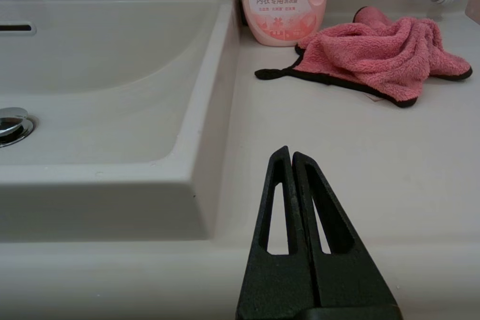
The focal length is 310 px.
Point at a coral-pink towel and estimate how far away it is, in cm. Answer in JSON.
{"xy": [380, 57], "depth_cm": 30.3}
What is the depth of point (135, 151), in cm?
30.9
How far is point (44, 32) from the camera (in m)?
0.401
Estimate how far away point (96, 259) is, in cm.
18.3
